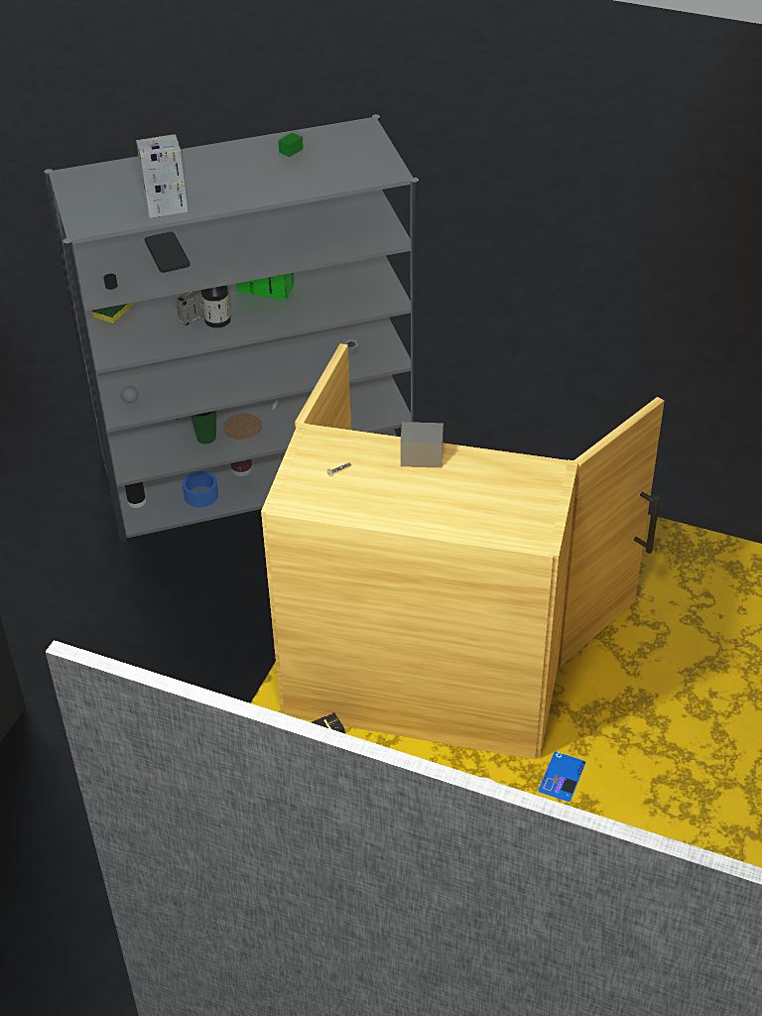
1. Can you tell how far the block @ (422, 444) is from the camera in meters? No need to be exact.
2.2 metres.
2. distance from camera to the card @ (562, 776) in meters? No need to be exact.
2.4 metres.
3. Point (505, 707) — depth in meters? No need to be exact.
2.4 metres.
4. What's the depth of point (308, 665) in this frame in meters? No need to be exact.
2.4 metres.
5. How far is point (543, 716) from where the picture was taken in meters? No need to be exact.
2.4 metres.
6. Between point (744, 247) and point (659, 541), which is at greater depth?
Point (744, 247).
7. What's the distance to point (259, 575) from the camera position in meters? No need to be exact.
3.9 metres.
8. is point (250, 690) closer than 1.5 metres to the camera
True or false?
False.
